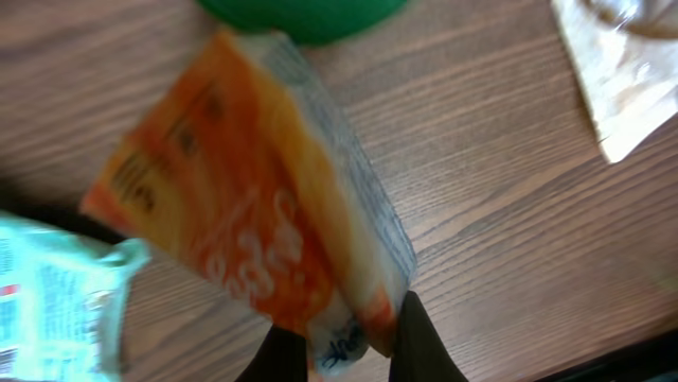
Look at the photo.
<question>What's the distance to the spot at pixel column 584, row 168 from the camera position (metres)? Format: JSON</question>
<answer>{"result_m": 0.201}</answer>
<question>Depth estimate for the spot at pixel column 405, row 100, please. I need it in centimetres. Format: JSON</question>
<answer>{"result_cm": 16.7}</answer>
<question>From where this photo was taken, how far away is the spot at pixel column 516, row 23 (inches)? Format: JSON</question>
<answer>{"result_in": 6.2}</answer>
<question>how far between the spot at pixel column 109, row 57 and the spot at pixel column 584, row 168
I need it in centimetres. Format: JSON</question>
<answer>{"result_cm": 25.0}</answer>
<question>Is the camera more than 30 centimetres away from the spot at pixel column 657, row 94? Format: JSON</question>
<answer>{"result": false}</answer>
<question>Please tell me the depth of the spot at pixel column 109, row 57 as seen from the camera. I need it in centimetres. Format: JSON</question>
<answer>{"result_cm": 14.1}</answer>
